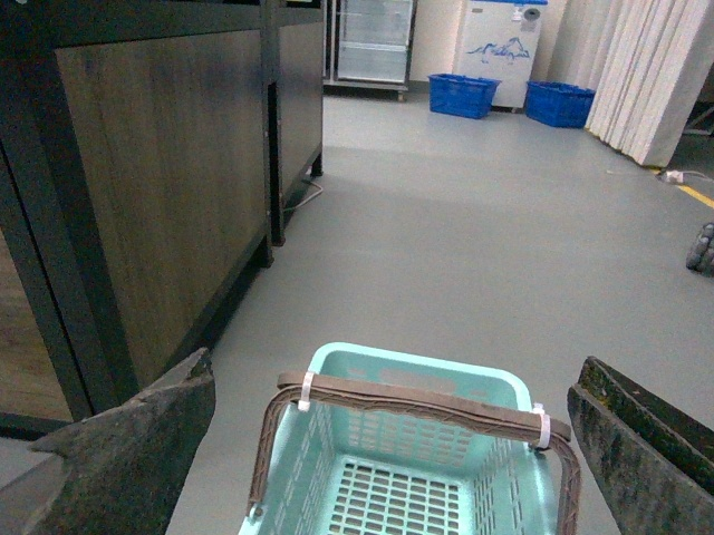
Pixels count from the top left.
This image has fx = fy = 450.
Distance from camera: which is greater, the basket at (446,373) or the spot at pixel (223,202)?
=> The spot at pixel (223,202).
How much distance separates the camera from the spot at pixel (145,126)? Use inches.
=> About 22.0 in.
Given the dark wooden cabinet at (169,167) and the spot at pixel (705,233), return the one closer to the camera.
=> The dark wooden cabinet at (169,167).
